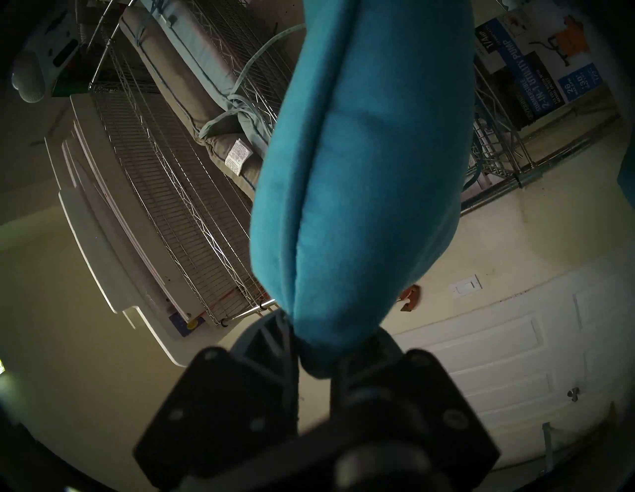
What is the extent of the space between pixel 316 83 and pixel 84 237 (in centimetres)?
99.6

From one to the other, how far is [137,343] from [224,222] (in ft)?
4.768

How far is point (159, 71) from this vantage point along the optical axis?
59.1 cm

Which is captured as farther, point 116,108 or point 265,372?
point 116,108

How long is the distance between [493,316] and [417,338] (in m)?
0.354

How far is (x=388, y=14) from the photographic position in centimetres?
6.9

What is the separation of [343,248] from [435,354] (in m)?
1.295

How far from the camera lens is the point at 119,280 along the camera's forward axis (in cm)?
73.5

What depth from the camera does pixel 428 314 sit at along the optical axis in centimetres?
104.2

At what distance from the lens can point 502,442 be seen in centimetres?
105.8

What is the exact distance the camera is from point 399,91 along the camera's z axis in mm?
76

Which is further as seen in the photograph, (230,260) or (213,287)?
(213,287)

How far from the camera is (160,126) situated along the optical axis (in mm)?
763

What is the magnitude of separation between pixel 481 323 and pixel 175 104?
1.388 meters

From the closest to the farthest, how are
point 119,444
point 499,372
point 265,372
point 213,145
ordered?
point 265,372
point 213,145
point 499,372
point 119,444

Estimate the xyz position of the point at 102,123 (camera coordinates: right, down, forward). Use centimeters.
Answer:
(-85.9, -48.2, 79.6)

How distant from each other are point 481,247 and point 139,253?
1.243m

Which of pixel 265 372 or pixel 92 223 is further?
pixel 92 223

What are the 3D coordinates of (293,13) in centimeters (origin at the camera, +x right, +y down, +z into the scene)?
(-9.4, -96.2, 85.7)

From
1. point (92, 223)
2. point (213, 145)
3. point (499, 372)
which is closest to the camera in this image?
point (213, 145)

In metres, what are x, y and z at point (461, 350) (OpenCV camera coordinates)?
(0.687, 0.503, 1.055)

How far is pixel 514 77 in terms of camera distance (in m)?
0.337

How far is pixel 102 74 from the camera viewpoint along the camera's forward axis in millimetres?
799
